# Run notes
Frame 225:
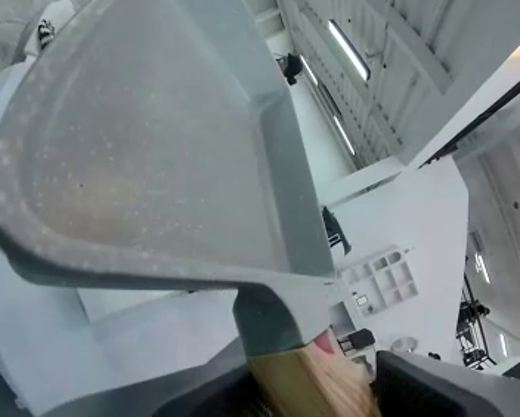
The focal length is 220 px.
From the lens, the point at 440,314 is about 290 cm away.
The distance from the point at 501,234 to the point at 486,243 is 94 cm.
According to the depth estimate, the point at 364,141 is 498 cm from the camera.
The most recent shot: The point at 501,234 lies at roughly 421 cm from the camera.
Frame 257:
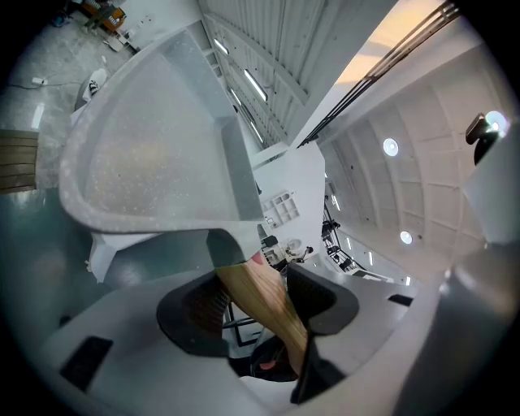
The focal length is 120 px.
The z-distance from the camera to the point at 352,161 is 511 cm.
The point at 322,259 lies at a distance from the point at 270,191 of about 462 cm.
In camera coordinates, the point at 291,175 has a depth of 400 cm.
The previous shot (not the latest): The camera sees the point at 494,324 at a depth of 435 cm.
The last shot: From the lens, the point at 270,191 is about 403 cm away.
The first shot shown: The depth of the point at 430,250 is 312 cm.
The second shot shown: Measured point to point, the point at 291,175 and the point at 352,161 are 398 cm apart.
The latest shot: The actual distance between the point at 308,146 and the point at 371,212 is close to 512 cm.
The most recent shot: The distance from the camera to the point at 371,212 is 518 cm.
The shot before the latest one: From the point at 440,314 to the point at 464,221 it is 188 cm.
